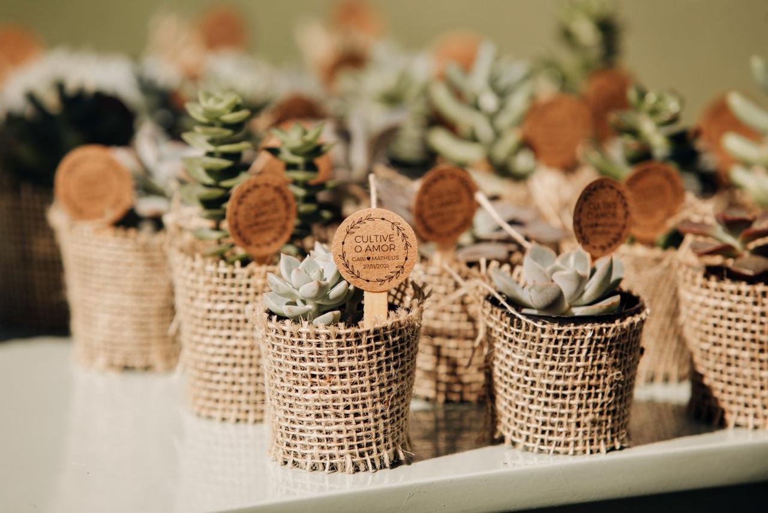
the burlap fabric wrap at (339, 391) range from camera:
48 cm.
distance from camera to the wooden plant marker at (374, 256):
47 cm.
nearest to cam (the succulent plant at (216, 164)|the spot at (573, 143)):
The succulent plant at (216, 164).
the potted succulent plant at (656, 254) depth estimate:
57 cm.
